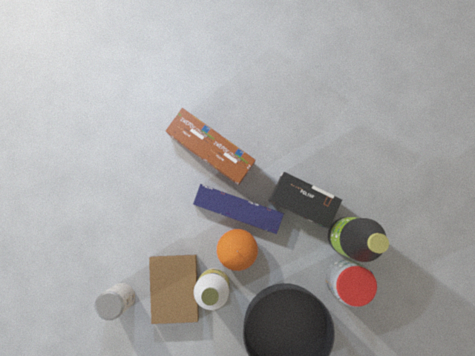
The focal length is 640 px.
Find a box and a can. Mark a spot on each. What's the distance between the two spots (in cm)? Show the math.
Box: pixel (238, 208), depth ≈ 126.2 cm
Can: pixel (114, 301), depth ≈ 115.6 cm
Gap in the image plane ≈ 27.5 cm
Depth gap = 126.2 - 115.6 = 10.6 cm
Straight-line distance = √(gap in the image plane² + depth gap²) = √(27.5² + 10.6²) = 29.5 cm
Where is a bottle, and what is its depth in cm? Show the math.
Pixel: (212, 288)
Opposite edges: (197, 281), (228, 296)
Size in pixels = √((228 - 197)² + (296 - 281)²) = 34 px
Physical size ≈ 6.0 cm
Distance from the camera = focal length × physical size / size in pixels = 640 × 6.0 / 34 = 112.9 cm
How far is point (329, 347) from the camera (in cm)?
119.9
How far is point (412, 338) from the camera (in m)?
1.285
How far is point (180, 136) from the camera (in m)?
1.211
